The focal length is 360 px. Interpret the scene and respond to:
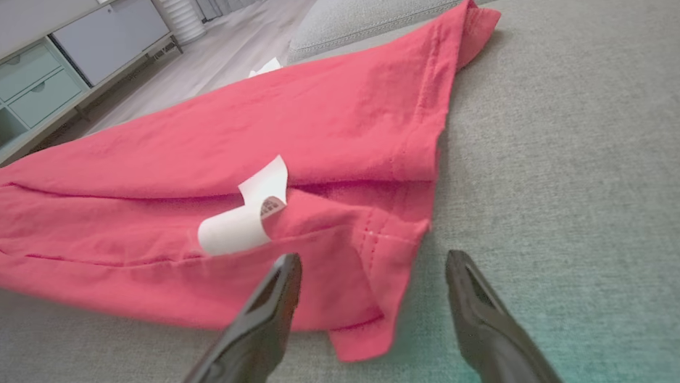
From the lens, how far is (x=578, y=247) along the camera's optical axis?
4.41 inches

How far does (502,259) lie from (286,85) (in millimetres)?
183

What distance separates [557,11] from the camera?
9.78 inches

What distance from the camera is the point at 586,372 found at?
0.287 feet

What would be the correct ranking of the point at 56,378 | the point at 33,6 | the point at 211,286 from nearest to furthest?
1. the point at 211,286
2. the point at 56,378
3. the point at 33,6

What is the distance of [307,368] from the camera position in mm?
119

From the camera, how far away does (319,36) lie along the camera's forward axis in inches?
23.61

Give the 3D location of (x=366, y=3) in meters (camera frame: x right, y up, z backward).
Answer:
(0.043, 0.291, -0.590)

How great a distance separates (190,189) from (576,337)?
0.170m

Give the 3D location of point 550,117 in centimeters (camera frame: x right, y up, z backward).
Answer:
(9.7, 3.4, -16.1)

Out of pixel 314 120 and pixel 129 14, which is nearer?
pixel 314 120

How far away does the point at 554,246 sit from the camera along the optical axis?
0.378 feet

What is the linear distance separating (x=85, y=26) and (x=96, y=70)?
0.257 metres

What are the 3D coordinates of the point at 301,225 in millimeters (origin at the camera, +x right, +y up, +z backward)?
(-12, -11, -115)

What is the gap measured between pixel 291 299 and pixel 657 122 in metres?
0.160

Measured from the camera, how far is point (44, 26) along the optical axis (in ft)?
7.953

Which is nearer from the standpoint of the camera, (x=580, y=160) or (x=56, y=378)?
(x=580, y=160)

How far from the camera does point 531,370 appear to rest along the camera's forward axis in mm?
61

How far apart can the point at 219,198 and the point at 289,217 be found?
3.01 inches

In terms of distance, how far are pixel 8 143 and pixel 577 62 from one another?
2397mm

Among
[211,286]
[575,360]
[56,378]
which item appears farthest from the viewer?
[56,378]

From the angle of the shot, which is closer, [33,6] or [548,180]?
[548,180]

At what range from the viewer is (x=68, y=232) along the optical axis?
186 millimetres
